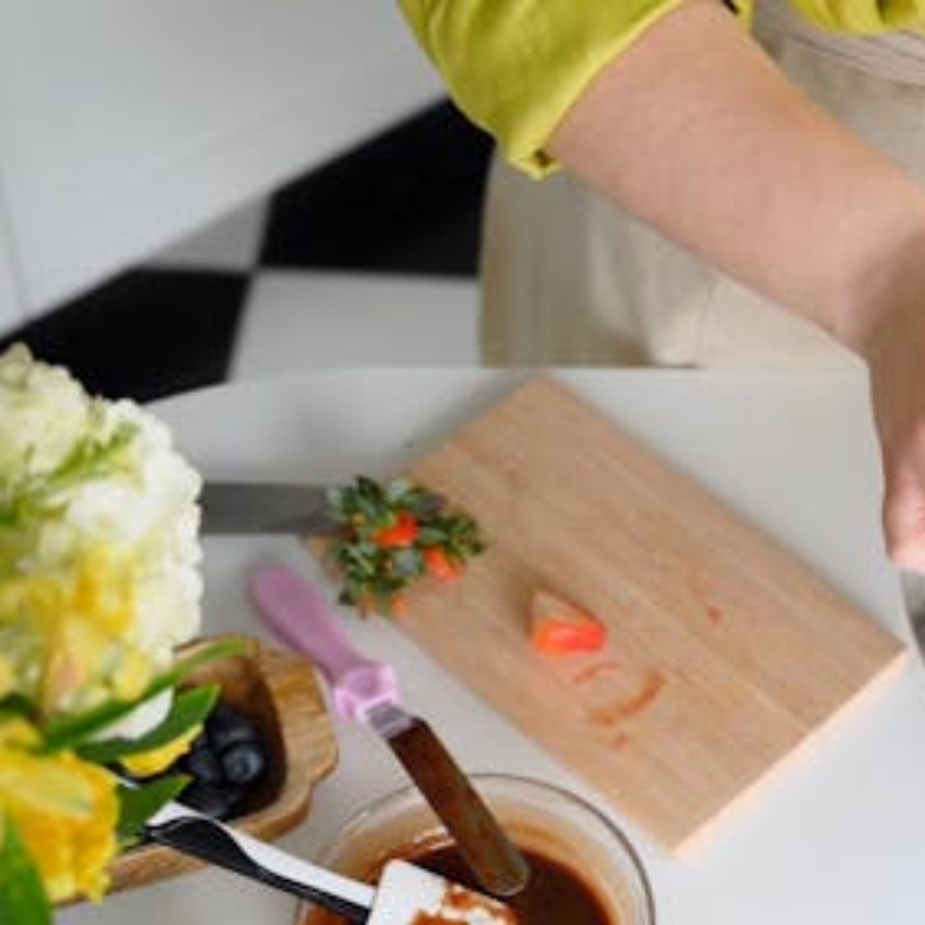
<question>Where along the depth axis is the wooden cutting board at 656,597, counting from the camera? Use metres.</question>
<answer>1.31 metres</answer>
